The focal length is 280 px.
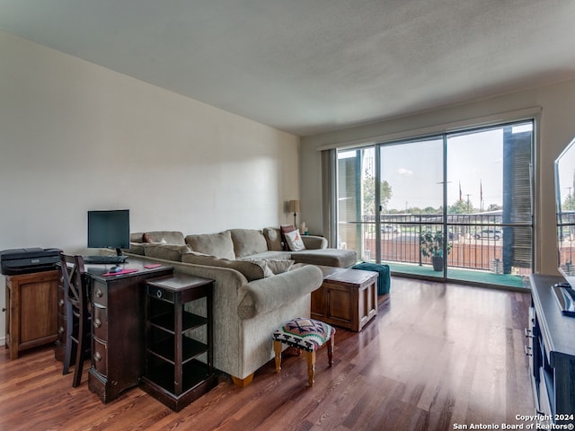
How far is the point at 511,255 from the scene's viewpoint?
4.15 meters

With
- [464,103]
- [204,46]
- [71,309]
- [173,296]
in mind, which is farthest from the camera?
[464,103]

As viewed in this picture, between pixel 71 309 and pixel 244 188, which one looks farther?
pixel 244 188

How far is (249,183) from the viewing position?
5.00 m

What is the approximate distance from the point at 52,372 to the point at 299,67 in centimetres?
353

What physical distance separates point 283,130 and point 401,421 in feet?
16.7

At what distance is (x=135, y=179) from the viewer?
341 centimetres

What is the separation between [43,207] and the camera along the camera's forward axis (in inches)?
106

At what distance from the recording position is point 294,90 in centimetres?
371

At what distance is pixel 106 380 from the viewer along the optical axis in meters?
1.76

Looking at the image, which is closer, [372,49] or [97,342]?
[97,342]

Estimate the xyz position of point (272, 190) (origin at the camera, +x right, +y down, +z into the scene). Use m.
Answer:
(-0.29, -0.48, 5.54)

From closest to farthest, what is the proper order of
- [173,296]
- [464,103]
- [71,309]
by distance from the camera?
[173,296], [71,309], [464,103]

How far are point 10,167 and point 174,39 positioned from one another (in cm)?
187

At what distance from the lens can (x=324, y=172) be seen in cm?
583

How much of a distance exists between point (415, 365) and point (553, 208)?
3.17 m

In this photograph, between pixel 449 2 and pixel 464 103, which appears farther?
pixel 464 103

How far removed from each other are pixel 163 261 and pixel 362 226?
162 inches

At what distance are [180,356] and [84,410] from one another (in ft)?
2.09

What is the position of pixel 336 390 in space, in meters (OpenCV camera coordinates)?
(0.33, 1.17, 1.89)

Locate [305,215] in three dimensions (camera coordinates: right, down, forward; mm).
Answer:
(401, -10, 6148)

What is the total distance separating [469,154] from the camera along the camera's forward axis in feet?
14.5

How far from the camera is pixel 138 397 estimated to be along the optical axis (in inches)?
71.7
